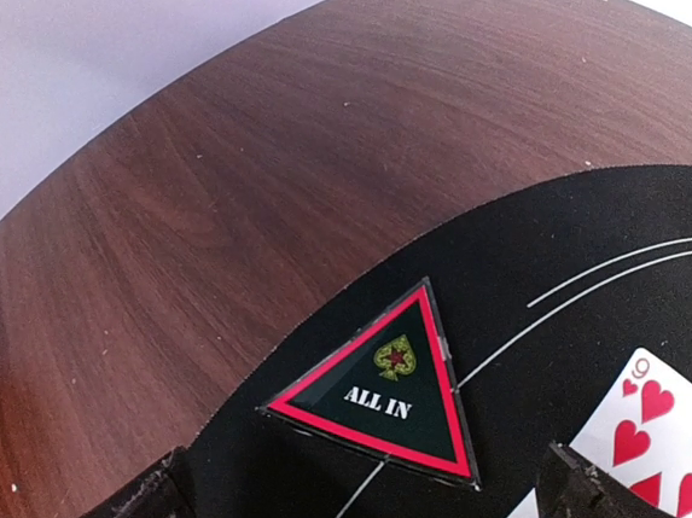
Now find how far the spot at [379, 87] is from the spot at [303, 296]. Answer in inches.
Just about 5.4 inches.

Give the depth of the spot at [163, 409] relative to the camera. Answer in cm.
13.1 centimeters, roughly.

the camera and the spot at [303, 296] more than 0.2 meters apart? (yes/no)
No

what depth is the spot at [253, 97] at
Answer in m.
Around 0.238 meters.

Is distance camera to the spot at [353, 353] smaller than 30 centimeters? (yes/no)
Yes

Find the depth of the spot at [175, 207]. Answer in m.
0.191 meters from the camera.

